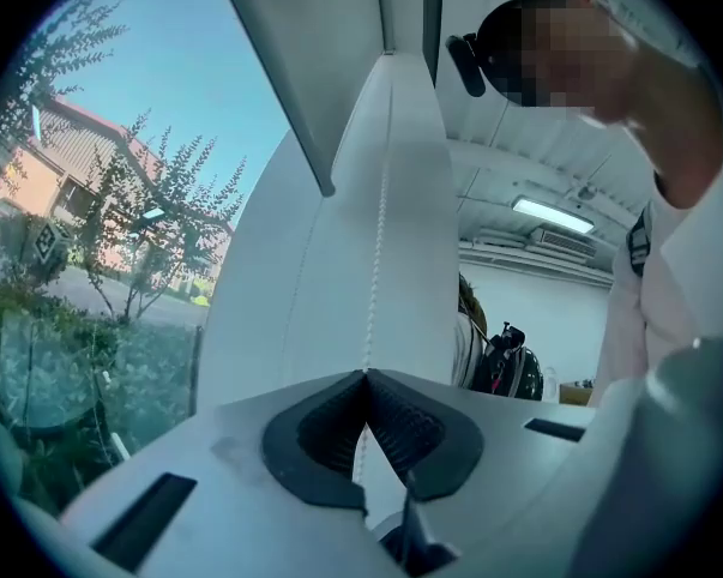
Depth-wise, which is further back, the surface at (464, 319) or the surface at (489, 270)?
Options: the surface at (464, 319) | the surface at (489, 270)
Answer: the surface at (489, 270)
Is the camera closer to the surface at (471, 321) than to the surface at (486, 173)?
Options: Yes | No
Answer: Yes
How far is the surface at (522, 291) away from the surface at (471, 321)?
Options: 2.61 m | 5.23 m
Answer: 2.61 m
